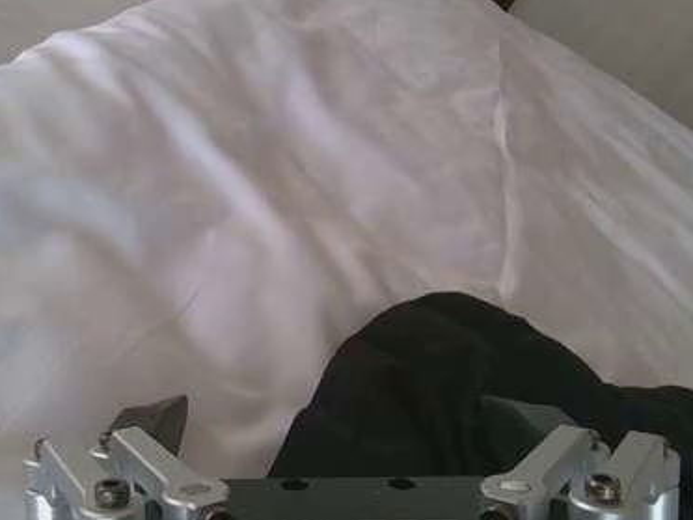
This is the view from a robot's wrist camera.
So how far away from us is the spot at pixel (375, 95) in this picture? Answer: 55.6 cm
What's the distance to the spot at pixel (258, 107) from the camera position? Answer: 44.5 cm
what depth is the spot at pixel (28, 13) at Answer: 77.0 cm
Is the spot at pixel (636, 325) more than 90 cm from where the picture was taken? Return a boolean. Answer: False
